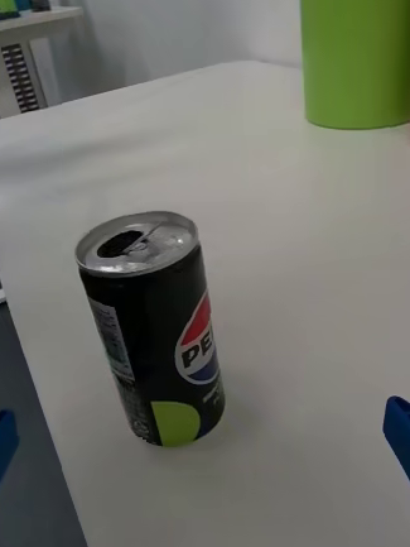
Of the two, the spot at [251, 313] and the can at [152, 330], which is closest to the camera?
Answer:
the can at [152, 330]
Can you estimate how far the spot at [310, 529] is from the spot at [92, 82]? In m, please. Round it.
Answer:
2.17 m
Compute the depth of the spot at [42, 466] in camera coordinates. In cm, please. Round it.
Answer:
114 cm
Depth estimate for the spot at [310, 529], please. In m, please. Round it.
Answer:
0.20 m
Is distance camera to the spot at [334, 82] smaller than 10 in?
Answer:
no
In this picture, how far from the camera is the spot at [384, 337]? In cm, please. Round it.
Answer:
29 cm
